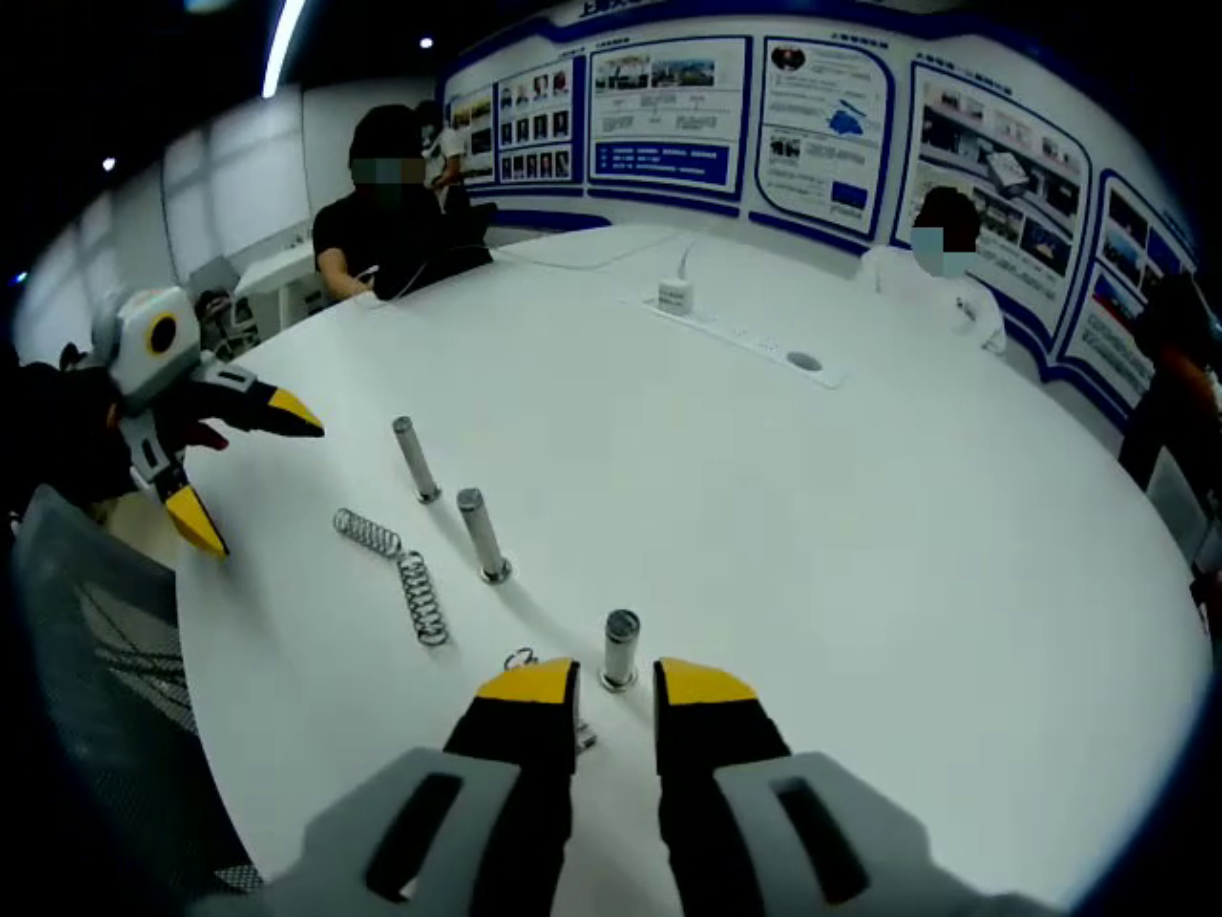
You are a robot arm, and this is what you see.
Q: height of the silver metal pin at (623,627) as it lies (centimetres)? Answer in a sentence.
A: It stands 5.8 cm high.
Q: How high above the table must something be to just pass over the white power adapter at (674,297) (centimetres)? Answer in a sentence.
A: It reaches 4.2 cm.
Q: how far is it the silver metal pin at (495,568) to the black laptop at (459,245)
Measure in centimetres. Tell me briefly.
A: Just about 63.9 cm.
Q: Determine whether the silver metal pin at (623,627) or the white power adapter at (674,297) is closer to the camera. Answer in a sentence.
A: The silver metal pin is closer to the camera.
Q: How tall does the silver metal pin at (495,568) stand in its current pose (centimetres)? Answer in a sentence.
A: It stands 5.7 cm high.
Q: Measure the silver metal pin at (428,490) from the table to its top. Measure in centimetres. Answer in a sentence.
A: Its top is 5.7 cm up.
